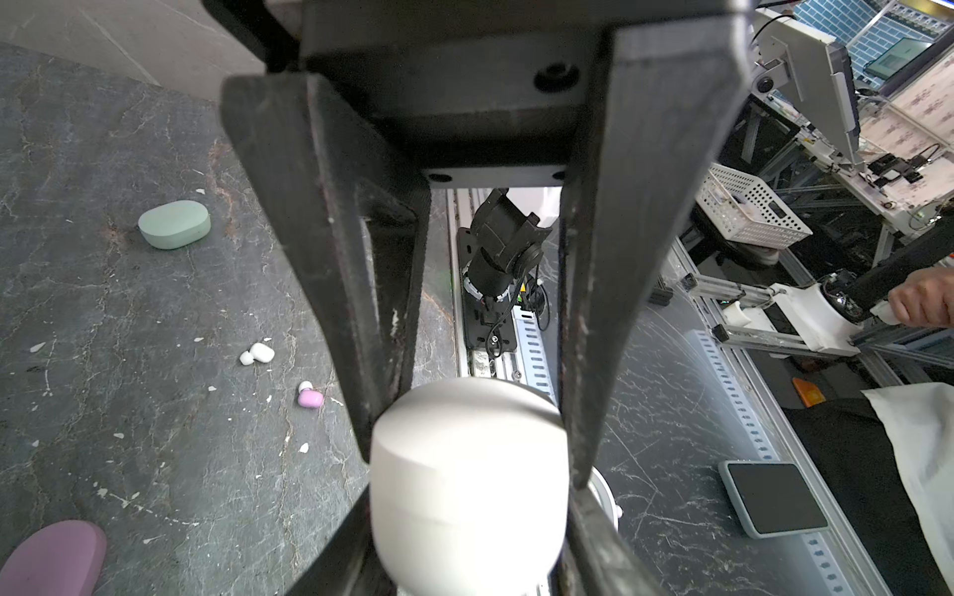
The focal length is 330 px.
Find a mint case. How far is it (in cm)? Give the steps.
Pixel: (174, 224)
Edges: (168, 203), (182, 246)
Size in the image = √((182 − 168)² + (246 − 203)²) = 45 px
True size ≈ 4.6 cm
Distance from the camera = focal length × true size ÷ size in the image = 330 × 4.6 ÷ 45 = 33.7 cm
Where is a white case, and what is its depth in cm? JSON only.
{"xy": [465, 515], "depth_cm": 5.5}
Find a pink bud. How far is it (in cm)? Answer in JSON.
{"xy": [309, 399], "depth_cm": 31.6}
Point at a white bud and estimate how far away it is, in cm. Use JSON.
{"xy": [261, 353], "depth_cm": 32.6}
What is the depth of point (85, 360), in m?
0.281
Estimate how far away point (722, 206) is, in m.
1.007
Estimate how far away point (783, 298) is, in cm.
74.5
